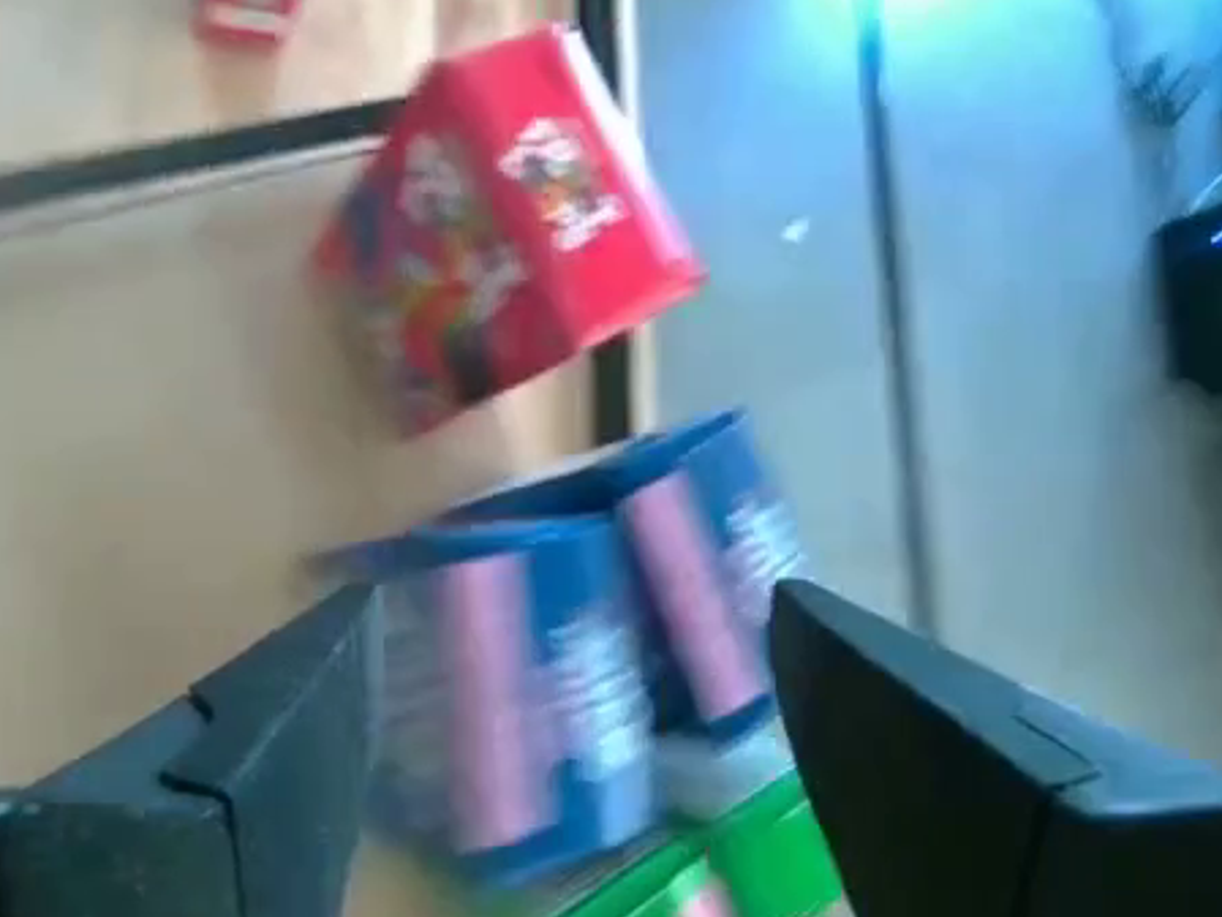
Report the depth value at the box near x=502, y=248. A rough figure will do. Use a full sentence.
In camera coordinates, the box near x=502, y=248 has a depth of 20 cm.
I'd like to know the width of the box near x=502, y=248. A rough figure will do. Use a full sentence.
The box near x=502, y=248 is approximately 7 cm in width.
